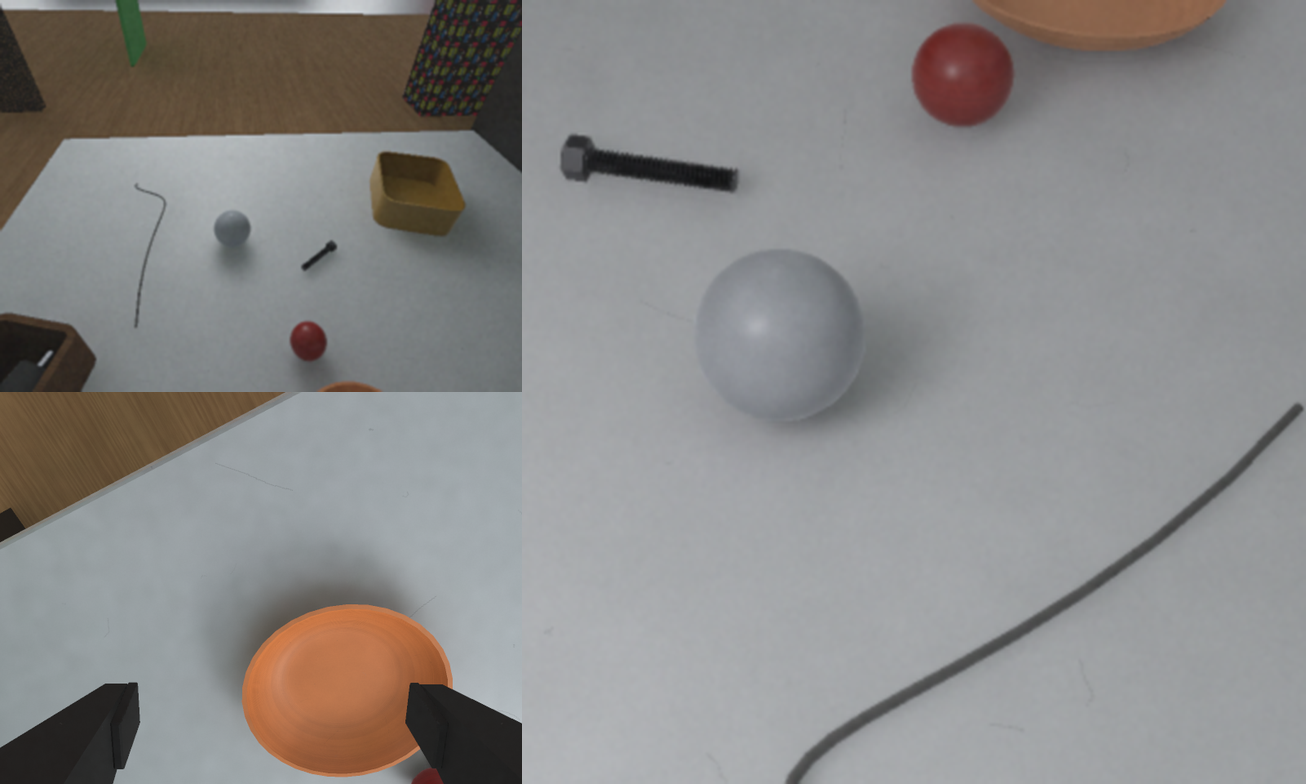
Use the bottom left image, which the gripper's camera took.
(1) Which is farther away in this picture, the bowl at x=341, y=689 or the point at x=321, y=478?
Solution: The bowl at x=341, y=689
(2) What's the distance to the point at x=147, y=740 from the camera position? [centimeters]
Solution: ~35.8 cm
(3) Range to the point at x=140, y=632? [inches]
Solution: ~12.6 in
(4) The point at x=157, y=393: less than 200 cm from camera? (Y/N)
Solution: Y
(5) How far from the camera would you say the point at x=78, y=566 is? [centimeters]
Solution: ~30.2 cm
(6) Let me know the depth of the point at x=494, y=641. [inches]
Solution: ~12.8 in
